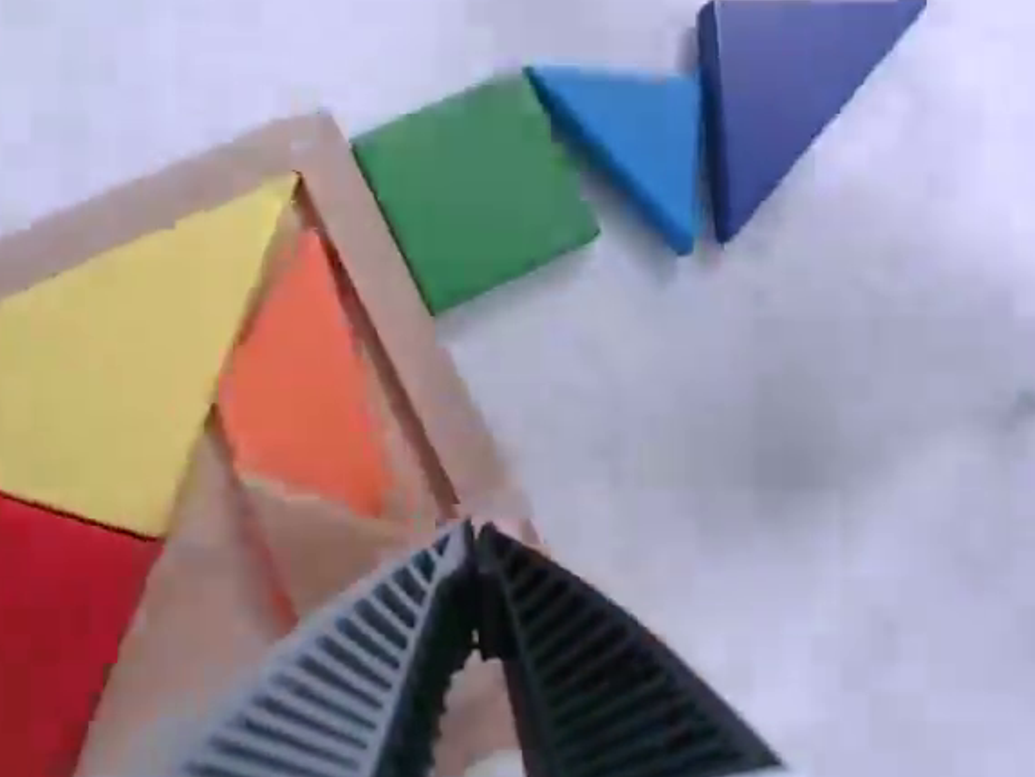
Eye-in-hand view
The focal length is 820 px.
Any idea how wide the green square is in cm? Roughly is fine. It measures about 3 centimetres.
Find the distance between the yellow triangle located at (82, 376) and the camera. (Unit: cm) Roughly is fine. Close to 14 centimetres.
What depth would a depth sensor at the camera report for the dark blue triangle located at (784, 64) in cm? Roughly is fine. 15 centimetres from the camera.
